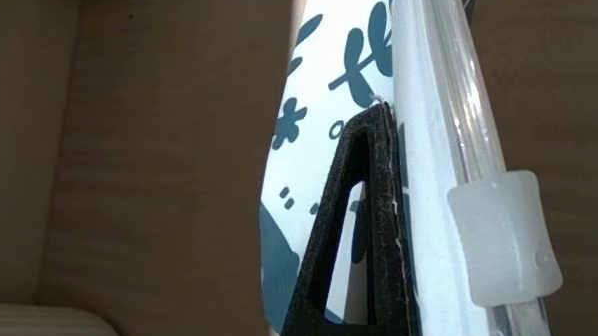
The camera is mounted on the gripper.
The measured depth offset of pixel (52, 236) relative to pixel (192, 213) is six centimetres.
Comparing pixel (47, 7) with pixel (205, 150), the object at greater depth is pixel (47, 7).
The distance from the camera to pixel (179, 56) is twenty-nine centimetres.
